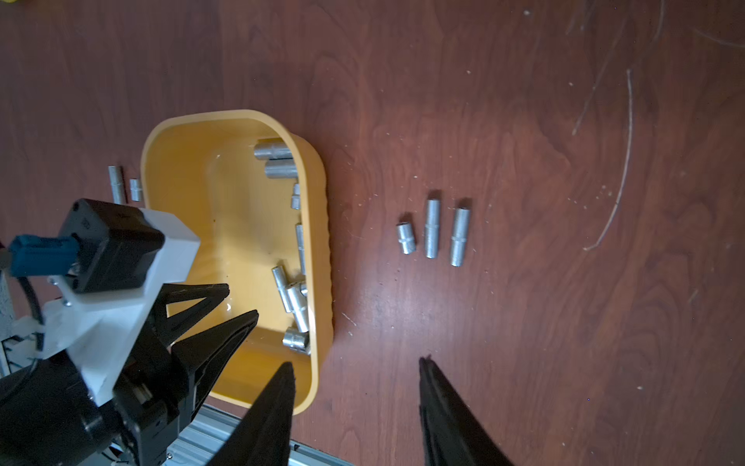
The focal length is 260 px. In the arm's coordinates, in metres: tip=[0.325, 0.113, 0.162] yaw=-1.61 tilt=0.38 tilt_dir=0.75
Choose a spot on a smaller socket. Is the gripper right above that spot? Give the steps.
Smaller socket: pixel (404, 230)
Where the gripper would land: (409, 256)
Gap right in the picture ≈ -0.003 m
Gap up in the picture ≈ 0.024 m
Picture right, in the arm's axes = (cos(yaw), sin(yaw)) = (cos(-1.61), sin(-1.61)) = (-0.039, -0.999)
Picture up, in the arm's axes = (-sin(yaw), cos(yaw)) = (0.999, -0.039)
Move = gap right · picture right + gap up · picture up = -0.003 · (-0.039, -0.999) + 0.024 · (0.999, -0.039) = (0.024, 0.002) m
Goal = tip + move = (0.325, 0.113) + (0.024, 0.002) = (0.349, 0.115) m
Length of the move = √(0.024² + 0.002²) = 0.024 m
Lined up (within 0.02 m)? 0.024 ≥ 0.02, so no
